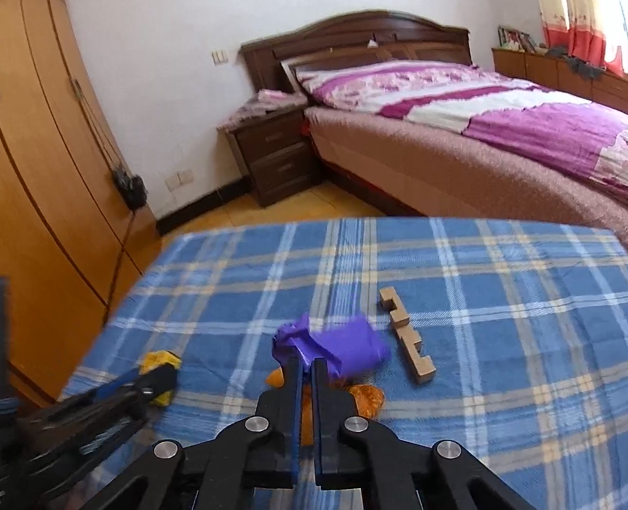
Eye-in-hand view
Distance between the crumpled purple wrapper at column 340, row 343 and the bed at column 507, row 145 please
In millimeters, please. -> 769 mm
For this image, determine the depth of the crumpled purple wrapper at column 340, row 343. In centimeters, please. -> 15.5 cm
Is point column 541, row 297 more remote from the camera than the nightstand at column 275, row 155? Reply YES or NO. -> NO
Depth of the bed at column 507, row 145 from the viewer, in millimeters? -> 624 mm
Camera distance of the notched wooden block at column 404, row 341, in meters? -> 0.171 m
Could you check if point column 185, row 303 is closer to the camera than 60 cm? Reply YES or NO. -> YES
